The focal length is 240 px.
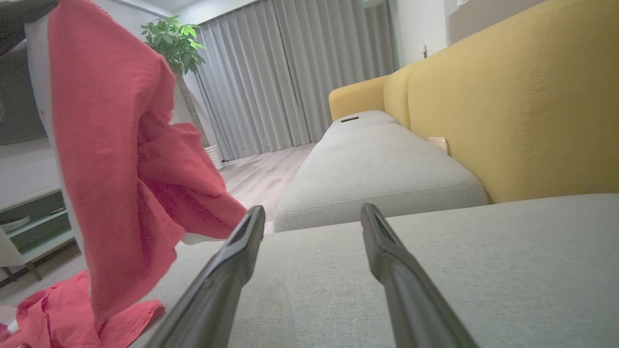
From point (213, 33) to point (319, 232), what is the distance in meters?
4.17

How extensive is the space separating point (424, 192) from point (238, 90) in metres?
3.79

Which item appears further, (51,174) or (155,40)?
(155,40)

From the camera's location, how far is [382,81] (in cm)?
255.8

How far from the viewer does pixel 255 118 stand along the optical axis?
12.642 ft

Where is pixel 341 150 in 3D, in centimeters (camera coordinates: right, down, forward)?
(13.2, -18.2, 101.2)

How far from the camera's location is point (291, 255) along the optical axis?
367mm

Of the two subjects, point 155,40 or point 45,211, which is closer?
point 45,211

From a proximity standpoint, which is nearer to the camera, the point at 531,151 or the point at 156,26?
the point at 531,151

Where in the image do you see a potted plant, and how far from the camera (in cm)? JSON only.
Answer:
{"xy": [173, 38], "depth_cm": 277.9}

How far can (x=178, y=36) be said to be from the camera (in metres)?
2.82

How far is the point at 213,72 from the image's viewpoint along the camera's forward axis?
3.68 meters

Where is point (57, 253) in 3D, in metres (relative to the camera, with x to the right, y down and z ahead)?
(-1.983, 0.473, 1.782)

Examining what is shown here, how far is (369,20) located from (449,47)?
2.87 metres

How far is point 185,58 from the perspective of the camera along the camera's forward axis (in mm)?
2945

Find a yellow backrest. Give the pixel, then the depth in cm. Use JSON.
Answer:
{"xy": [508, 106], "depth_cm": 47.7}

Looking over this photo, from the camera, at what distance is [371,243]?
86mm

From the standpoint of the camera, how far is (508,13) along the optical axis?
0.87 m

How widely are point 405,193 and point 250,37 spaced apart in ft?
12.41
